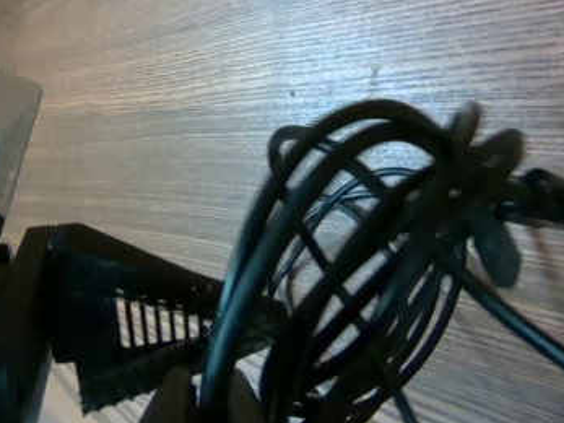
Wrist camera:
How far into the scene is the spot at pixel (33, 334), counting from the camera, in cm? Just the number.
13.5

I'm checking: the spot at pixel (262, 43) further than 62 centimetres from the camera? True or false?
False.

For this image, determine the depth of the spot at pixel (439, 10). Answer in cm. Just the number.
22.8

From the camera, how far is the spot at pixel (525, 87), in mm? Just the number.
207

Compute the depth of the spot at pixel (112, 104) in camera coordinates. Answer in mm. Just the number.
392

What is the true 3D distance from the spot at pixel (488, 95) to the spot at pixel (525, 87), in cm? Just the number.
1.3

